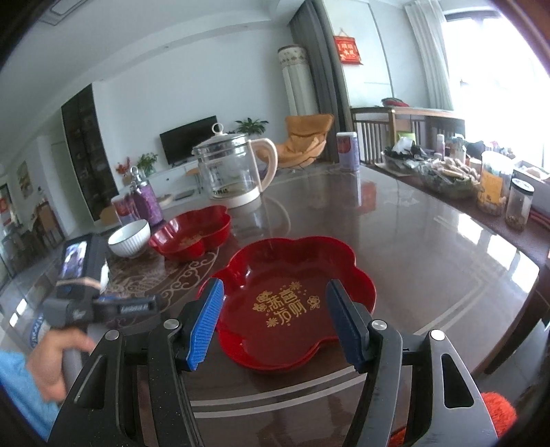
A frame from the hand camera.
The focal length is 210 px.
range to the ribbed bowl at 130,238: 0.374 meters
the kettle at 230,172 to point 319,120 dist: 1.921 meters
real distance point 444,285 to the ribbed bowl at 130,238: 0.548 meters
the kettle at 230,172 or point 413,285 farther away: the kettle at 230,172
range to point 176,76: 2.281 meters
distance camera to point 127,97: 2.196 meters
